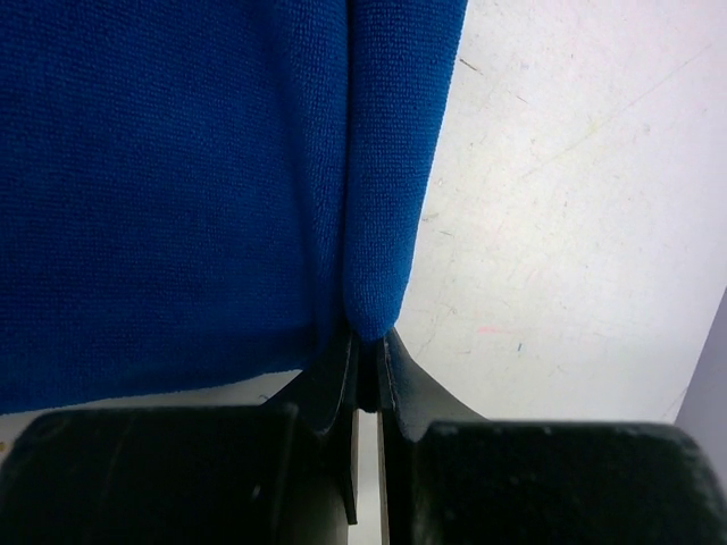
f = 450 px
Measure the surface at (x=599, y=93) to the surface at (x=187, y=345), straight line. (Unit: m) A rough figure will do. The surface at (x=187, y=345) lies at a distance from the surface at (x=599, y=93) of about 0.22 m.
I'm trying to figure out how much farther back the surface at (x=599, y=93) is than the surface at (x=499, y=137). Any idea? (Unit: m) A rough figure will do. Relative to the camera, the surface at (x=599, y=93) is deeper than the surface at (x=499, y=137) by 0.03 m.
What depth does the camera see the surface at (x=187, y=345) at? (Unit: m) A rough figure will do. Relative to the camera, the surface at (x=187, y=345) sits at a depth of 0.13 m.
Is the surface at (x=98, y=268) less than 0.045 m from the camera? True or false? false
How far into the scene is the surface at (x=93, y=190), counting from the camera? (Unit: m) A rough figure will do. The depth of the surface at (x=93, y=190) is 0.10 m.
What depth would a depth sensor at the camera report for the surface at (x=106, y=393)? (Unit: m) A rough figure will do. In this image, the depth of the surface at (x=106, y=393) is roughly 0.12 m.
